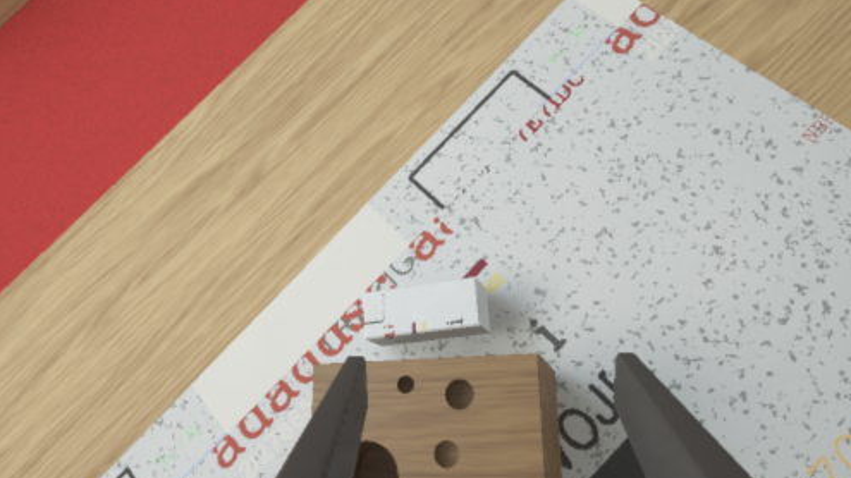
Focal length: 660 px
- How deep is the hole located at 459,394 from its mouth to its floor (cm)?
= 0.7
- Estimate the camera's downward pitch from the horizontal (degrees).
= 66
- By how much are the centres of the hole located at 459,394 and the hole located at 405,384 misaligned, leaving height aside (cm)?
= 2.0
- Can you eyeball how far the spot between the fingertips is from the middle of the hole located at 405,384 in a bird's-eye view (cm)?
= 4.1
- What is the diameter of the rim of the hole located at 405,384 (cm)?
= 0.7
